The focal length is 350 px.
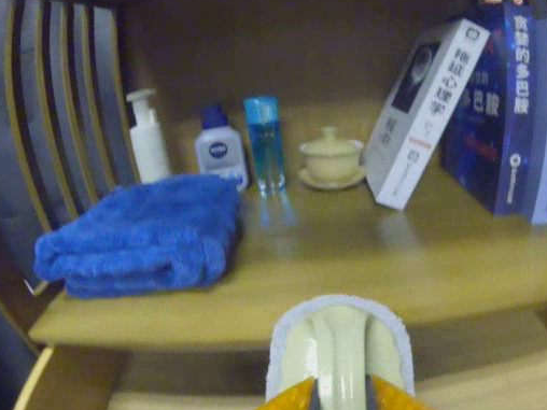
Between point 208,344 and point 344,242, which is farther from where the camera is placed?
point 344,242

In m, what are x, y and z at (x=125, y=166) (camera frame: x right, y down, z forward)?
(-0.217, -0.069, 0.480)

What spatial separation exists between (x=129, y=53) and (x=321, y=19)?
0.948ft

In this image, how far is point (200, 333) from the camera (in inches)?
9.01

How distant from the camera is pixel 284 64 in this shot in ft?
1.54

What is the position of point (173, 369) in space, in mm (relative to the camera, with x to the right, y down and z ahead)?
(-117, 195, 332)

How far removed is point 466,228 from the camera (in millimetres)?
310

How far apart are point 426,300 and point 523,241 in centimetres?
14.1

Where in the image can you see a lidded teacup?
(331, 157)

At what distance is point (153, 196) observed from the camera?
354 millimetres

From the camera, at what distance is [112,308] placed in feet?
0.89

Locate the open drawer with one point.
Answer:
[510, 384]

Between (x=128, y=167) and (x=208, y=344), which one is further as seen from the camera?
(x=128, y=167)

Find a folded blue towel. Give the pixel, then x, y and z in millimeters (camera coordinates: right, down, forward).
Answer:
(144, 237), at (-103, 26, 266)

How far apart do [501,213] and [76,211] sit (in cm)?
47.3

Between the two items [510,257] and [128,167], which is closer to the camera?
[510,257]

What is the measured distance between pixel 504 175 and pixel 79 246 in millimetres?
411

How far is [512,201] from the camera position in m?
0.31

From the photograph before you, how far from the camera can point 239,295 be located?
0.27m

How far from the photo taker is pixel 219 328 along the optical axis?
231 millimetres
